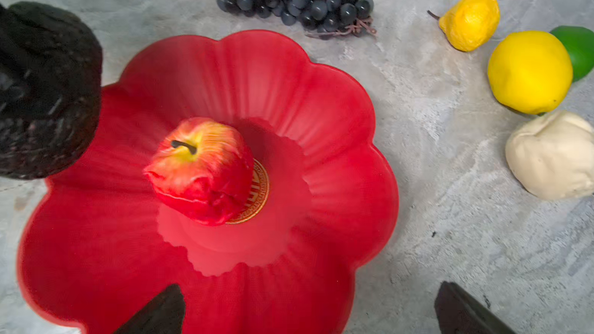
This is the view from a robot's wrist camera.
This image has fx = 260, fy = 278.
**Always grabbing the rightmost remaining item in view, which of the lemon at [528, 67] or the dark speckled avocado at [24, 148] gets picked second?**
the dark speckled avocado

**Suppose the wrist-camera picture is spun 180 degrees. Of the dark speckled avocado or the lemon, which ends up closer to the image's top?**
the dark speckled avocado

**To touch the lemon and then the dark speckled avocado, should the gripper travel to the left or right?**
left

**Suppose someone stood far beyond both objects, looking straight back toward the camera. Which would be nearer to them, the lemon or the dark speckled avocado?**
the lemon

